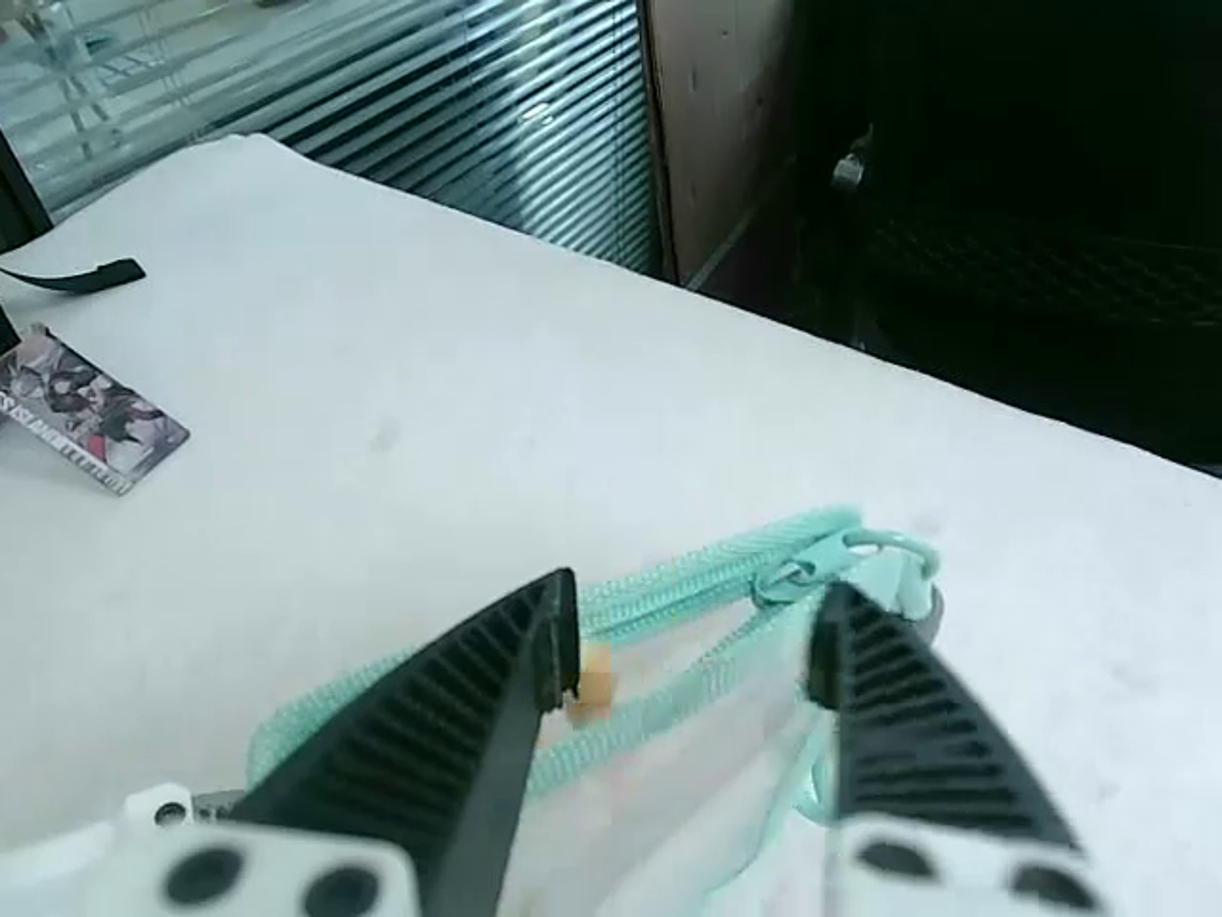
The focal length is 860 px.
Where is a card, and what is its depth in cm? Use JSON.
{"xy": [86, 426], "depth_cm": 45.9}
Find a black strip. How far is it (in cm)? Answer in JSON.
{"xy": [111, 276], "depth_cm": 58.4}
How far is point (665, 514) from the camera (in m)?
0.453
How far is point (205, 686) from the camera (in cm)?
38.3
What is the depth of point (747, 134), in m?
1.580
